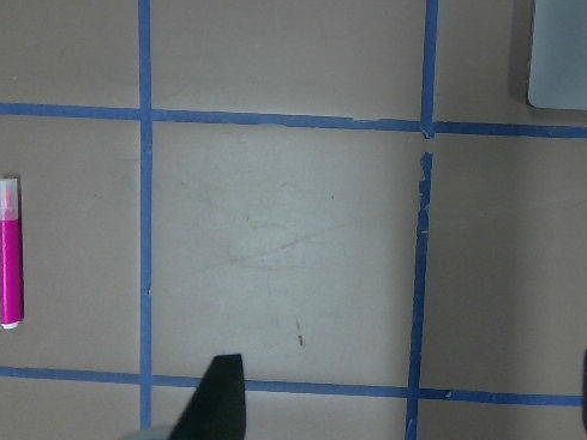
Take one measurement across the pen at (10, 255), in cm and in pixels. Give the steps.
True size ≈ 13.4 cm
Edges: (8, 176), (12, 327)
Size in pixels = √((12 − 8)² + (327 − 176)²) = 151 px
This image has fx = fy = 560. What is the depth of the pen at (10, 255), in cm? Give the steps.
Distance = focal length × true size / size in pixels = 560 × 13.4 / 151 = 49.7 cm
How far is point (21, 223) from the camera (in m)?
0.488
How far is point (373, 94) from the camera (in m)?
0.470
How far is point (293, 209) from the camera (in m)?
0.483
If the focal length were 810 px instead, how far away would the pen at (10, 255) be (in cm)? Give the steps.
Distance = focal length × true size / size in pixels = 810 × 13.4 / 151 = 71.9 cm
